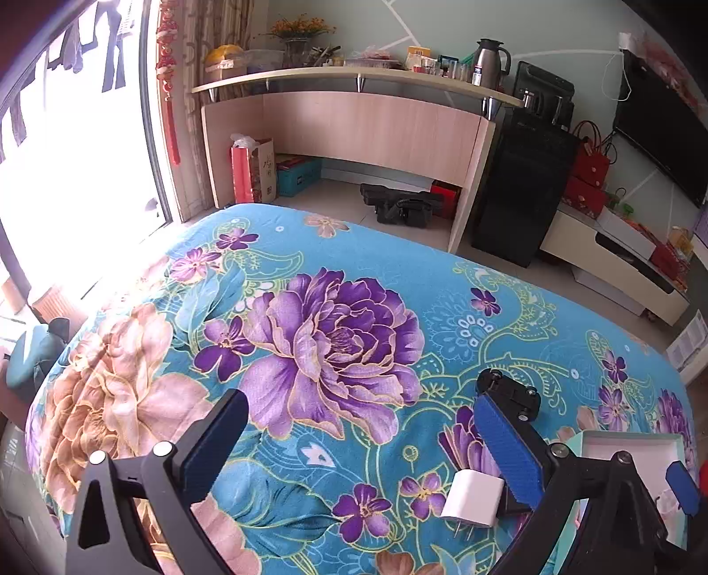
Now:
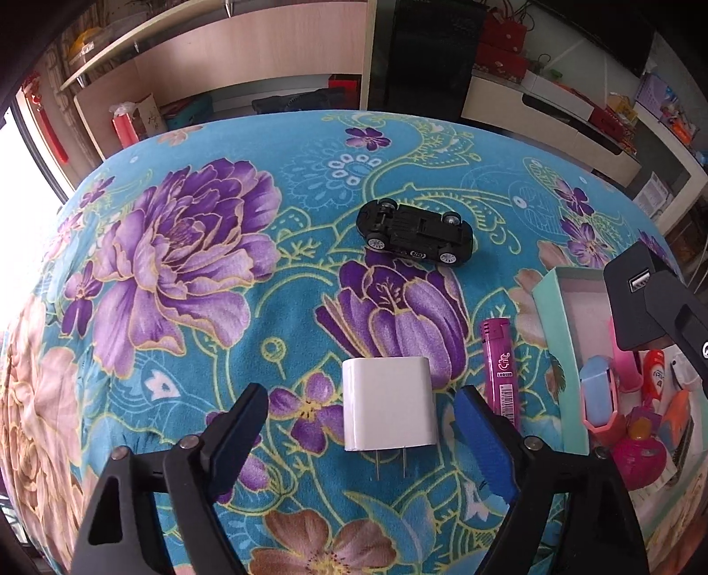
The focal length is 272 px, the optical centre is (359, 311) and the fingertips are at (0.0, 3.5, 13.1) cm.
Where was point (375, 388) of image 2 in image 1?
[472, 488]
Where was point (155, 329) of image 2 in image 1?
[317, 412]
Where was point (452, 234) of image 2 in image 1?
[529, 402]
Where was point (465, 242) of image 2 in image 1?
[536, 408]
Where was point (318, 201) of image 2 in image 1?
[450, 353]
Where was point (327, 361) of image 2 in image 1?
[440, 467]
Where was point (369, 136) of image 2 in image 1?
[486, 300]
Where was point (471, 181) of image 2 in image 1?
[547, 354]
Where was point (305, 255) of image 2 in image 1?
[438, 395]
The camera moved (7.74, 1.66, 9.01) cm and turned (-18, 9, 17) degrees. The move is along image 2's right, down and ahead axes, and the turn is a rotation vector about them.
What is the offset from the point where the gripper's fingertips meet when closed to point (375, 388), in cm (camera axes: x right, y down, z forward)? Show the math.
Same point in image 1: (472, 488)
Lens distortion: too large to triangulate
Depth by eye ≈ 11.5 cm
Right of the camera = (x - centre x) * depth / focal length = (375 - 359) * 11.5 / 272 = 0.7 cm
Down from the camera = (y - centre y) * depth / focal length = (388 - 311) * 11.5 / 272 = 3.3 cm
From the fingertips = (right, down, depth) - fingertips = (0.7, 3.3, 11.5) - (0.0, 3.5, 13.1) = (0.7, -0.2, -1.6) cm
If I closed now, would that point be between the fingertips? yes
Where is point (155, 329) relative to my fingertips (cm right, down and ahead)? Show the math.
Same point in image 1: (317, 412)
Lens distortion: too large to triangulate
Depth by eye ≈ 14.0 cm
Right of the camera ≈ -13.2 cm
Down from the camera ≈ 1.1 cm
From the fingertips = (right, down, depth) - fingertips = (-13.2, 1.1, 14.0) - (0.0, 3.5, 13.1) = (-13.2, -2.4, 0.9) cm
If I closed now, would that point be between the fingertips? no
